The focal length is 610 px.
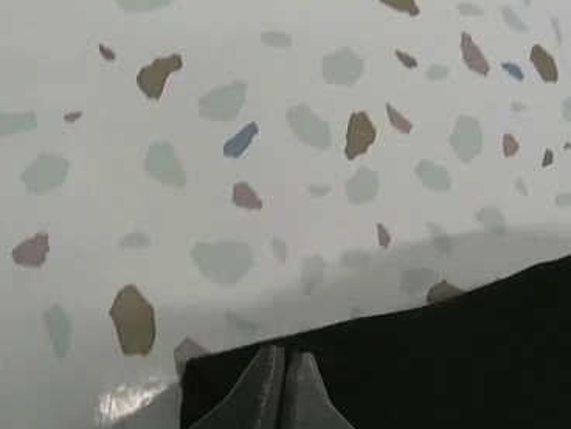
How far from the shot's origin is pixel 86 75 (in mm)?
195

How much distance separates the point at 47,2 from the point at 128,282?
9.2cm

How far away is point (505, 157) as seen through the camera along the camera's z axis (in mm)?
248

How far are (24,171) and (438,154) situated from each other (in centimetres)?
14.6

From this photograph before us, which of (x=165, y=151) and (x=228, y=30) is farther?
(x=228, y=30)

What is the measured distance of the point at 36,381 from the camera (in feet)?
0.531

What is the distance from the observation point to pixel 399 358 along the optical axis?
202 millimetres

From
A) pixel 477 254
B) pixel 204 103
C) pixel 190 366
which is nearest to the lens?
pixel 190 366

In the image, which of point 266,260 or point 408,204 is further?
point 408,204

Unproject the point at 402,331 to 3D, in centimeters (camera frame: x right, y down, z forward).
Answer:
(4.1, 4.1, 20.5)

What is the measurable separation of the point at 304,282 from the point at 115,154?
0.234 ft

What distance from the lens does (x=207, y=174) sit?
199 millimetres

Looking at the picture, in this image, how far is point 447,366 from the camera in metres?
0.206

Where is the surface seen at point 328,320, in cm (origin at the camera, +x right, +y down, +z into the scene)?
(1.4, 3.5, 19.7)

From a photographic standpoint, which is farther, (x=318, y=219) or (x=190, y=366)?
(x=318, y=219)

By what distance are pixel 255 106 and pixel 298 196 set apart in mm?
35

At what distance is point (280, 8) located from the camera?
22.9cm

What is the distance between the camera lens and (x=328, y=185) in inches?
8.40

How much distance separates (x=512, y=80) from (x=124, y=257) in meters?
0.183

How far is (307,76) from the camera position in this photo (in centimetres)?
22.5

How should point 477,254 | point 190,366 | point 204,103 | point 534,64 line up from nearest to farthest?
point 190,366
point 204,103
point 477,254
point 534,64

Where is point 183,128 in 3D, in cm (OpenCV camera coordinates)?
(-3.3, -2.8, 20.1)

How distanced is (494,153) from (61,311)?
6.88 inches
